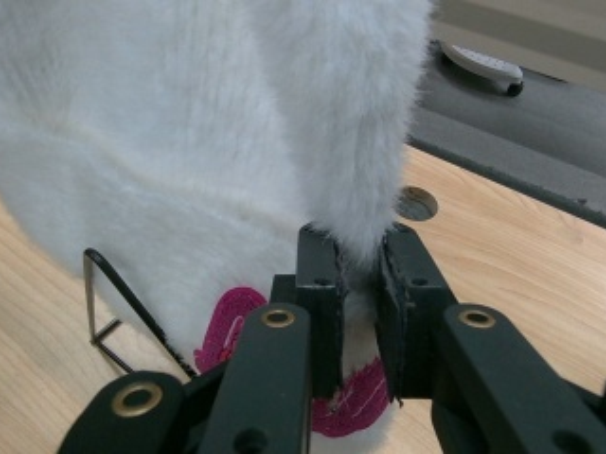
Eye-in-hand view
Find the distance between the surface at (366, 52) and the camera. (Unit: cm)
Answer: 8.1 cm.
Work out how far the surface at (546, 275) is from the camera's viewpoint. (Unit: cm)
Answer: 35.8 cm.
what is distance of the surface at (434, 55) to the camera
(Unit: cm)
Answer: 188.6 cm.
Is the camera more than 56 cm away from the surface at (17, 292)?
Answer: No.
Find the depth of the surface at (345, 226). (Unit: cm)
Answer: 9.9 cm.
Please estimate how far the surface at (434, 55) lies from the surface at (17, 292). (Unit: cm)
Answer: 196.0 cm.
